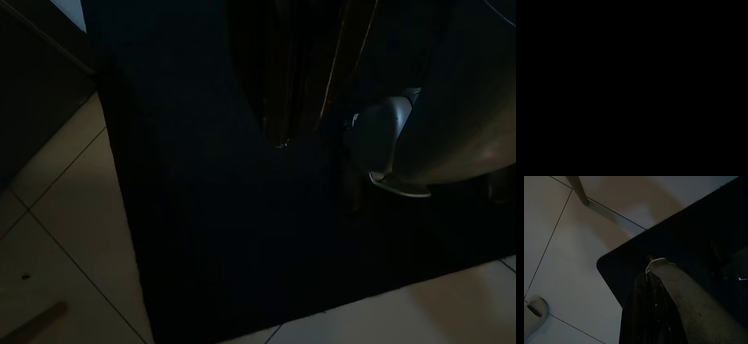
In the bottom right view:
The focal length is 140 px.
Question: How far is the surface at <598, 215> away from the surface at <612, 260>, in m? Just the number.
Answer: 0.190

Question: How far back is the surface at <585, 337> relative to the surface at <596, 209>, as seen by the camera, in m? Just the number.
Answer: 0.082

Question: The surface at <702, 318> closer than the surface at <553, 233>?
Answer: Yes

Question: In this picture, how far from the camera is the surface at <612, 260>, in m? Just the number.
Answer: 0.592

